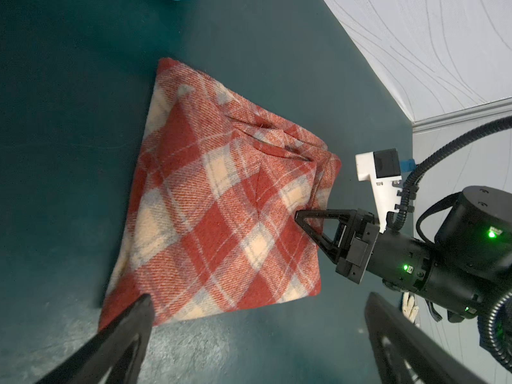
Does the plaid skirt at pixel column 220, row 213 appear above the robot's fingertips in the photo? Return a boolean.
True
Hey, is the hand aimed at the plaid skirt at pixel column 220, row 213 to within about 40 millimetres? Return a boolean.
False
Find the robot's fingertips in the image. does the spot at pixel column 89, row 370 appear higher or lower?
Lower
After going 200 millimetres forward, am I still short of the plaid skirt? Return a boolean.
False
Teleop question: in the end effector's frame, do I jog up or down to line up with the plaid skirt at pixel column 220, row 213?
Down
